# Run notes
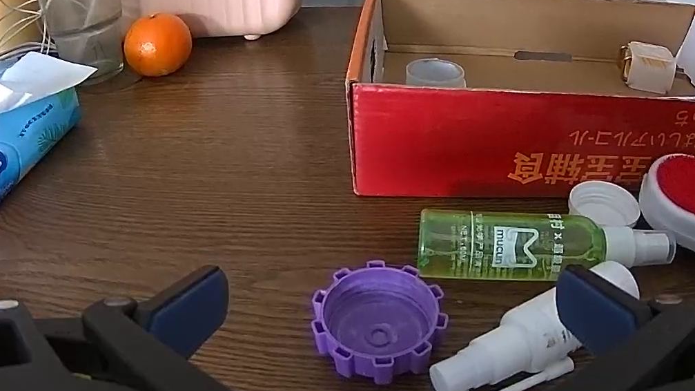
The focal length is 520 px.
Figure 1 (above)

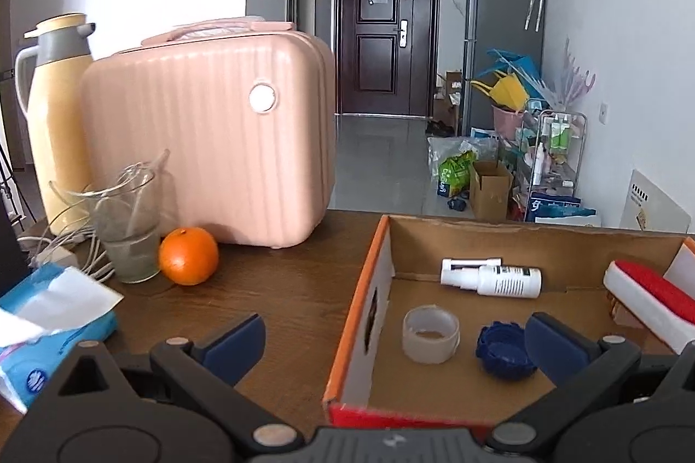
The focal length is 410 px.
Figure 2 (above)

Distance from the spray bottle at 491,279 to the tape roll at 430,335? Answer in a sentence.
distance from the tape roll at 430,335 to the spray bottle at 491,279 is roughly 0.090 m
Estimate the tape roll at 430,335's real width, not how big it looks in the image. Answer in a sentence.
To fit around the tape roll at 430,335, the fingers should spread 0.045 m.
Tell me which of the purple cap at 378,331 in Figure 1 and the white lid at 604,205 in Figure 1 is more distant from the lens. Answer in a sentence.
Between the white lid at 604,205 in Figure 1 and the purple cap at 378,331 in Figure 1, the one that lies farther from the camera is the white lid.
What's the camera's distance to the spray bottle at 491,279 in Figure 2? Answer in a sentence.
From the lens, the spray bottle at 491,279 in Figure 2 is about 0.378 m away.
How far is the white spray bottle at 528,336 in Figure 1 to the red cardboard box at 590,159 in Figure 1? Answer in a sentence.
A string stretched from the white spray bottle at 528,336 in Figure 1 to the red cardboard box at 590,159 in Figure 1 would measure 0.128 m.
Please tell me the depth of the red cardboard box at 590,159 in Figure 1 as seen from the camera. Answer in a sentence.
Looking through the camera, the red cardboard box at 590,159 in Figure 1 is about 0.276 m away.
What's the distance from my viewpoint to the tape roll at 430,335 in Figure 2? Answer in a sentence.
In camera coordinates, the tape roll at 430,335 in Figure 2 has a depth of 0.326 m.
